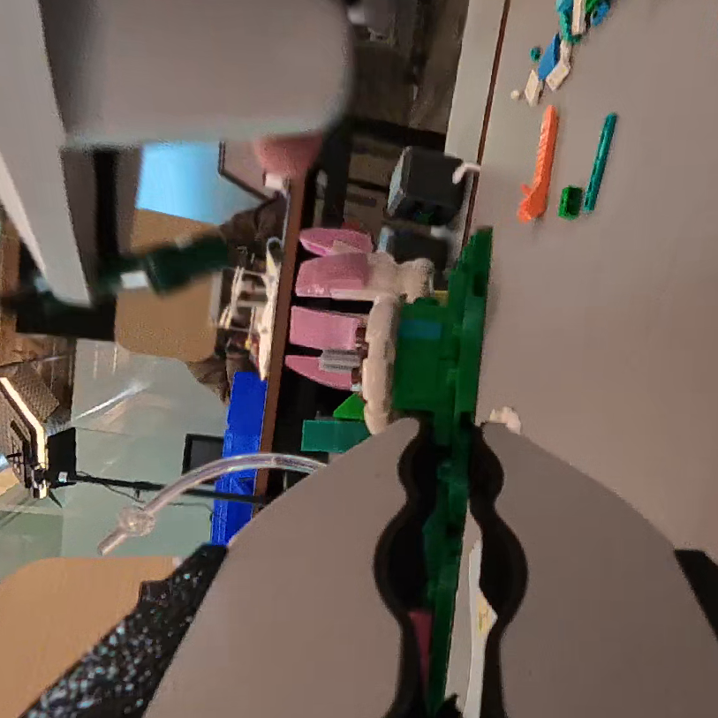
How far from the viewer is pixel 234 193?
13.232ft

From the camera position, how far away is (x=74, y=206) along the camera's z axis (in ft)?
0.450

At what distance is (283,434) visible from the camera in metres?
1.967

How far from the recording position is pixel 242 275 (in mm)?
1940

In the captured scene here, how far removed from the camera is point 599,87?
0.413 m

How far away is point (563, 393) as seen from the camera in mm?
382

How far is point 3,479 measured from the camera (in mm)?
4301

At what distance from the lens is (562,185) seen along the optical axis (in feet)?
1.468
